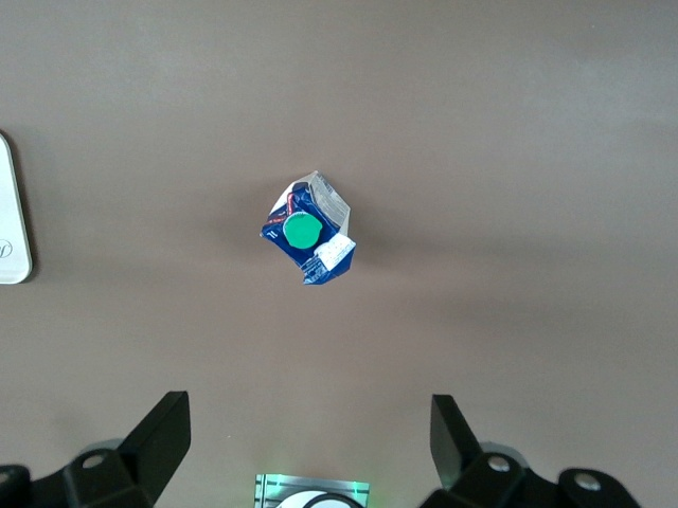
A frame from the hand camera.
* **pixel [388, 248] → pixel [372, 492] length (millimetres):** 438
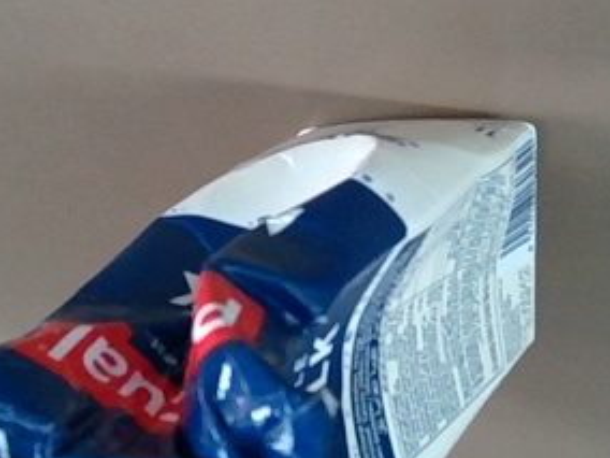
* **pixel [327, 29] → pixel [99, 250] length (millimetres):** 118
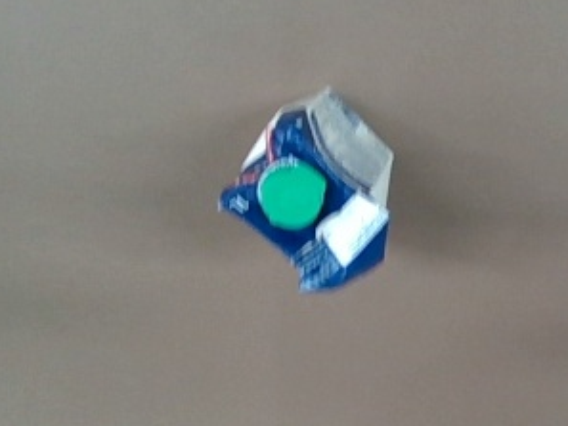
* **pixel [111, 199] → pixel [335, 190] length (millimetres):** 273
